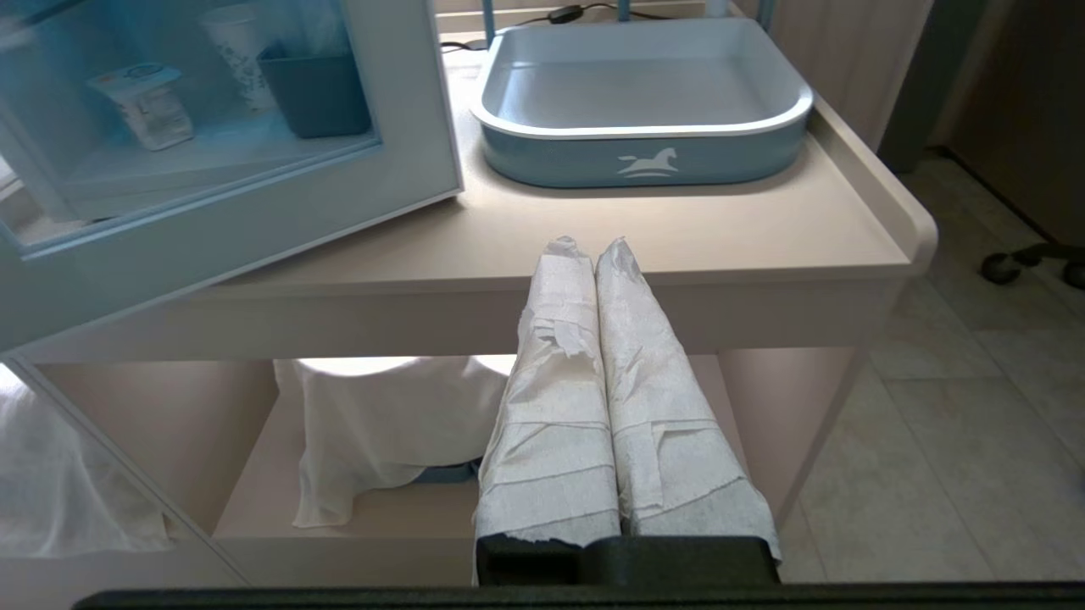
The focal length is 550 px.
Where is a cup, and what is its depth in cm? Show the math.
Location: (142, 102)
Endpoints: (131, 66), (150, 150)
Apparent size = √((150 - 131)² + (150 - 66)²) = 86 px
Real size ≈ 7.5 cm
Depth = focal length × real size / apparent size = 550 × 7.5 / 86 = 48.0 cm
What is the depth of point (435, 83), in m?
0.445
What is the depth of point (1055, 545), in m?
1.133
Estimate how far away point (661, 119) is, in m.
0.645
